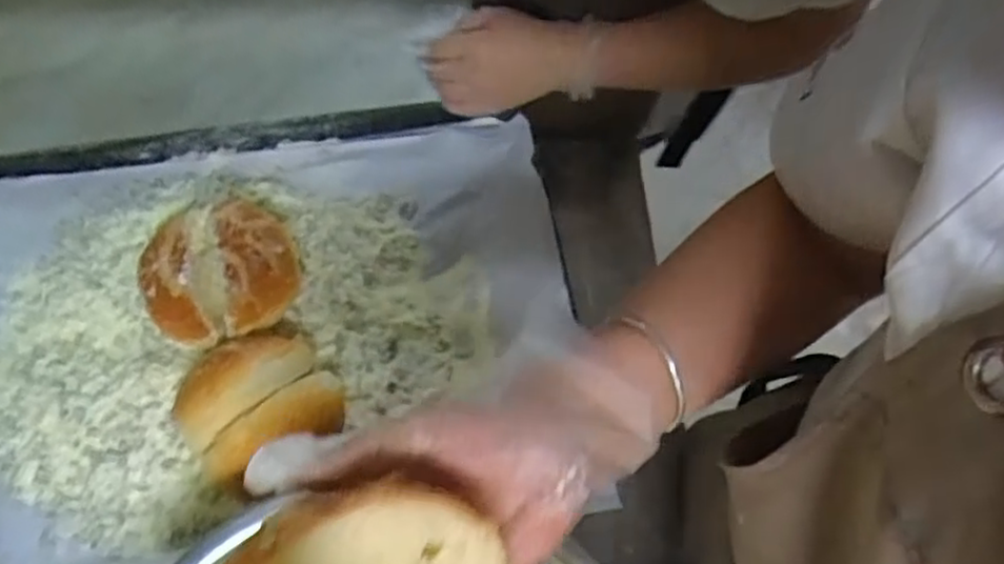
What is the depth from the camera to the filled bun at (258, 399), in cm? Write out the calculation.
Edge pixels: (193, 452), (336, 376)
Actual size across the line of sight ≈ 12.8 cm
Size in pixels = √((336 - 193)² + (452 - 376)²) = 162 px
Focal length ≈ 750 px
Distance = focal length · actual size / size in pixels = 750 · 12.8 / 162 = 59.3 cm
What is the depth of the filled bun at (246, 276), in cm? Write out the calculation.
Edge pixels: (137, 270), (302, 270)
Actual size across the line of sight ≈ 13.8 cm
Size in pixels = 302 - 137 = 165 px
Distance = focal length · actual size / size in pixels = 750 · 13.8 / 165 = 62.7 cm
